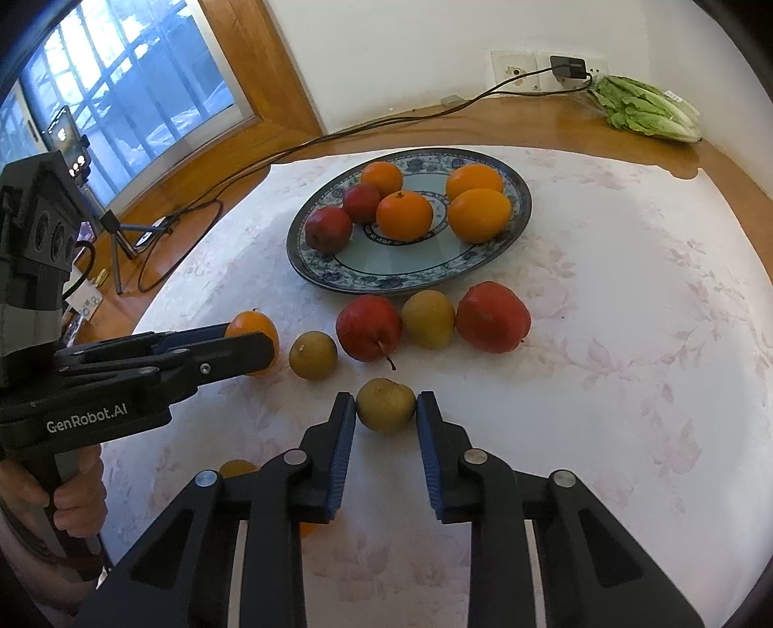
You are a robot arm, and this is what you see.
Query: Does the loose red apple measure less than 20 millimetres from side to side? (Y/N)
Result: N
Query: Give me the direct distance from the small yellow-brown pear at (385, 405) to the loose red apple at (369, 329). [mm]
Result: 36 millimetres
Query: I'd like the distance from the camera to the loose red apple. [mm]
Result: 133 millimetres
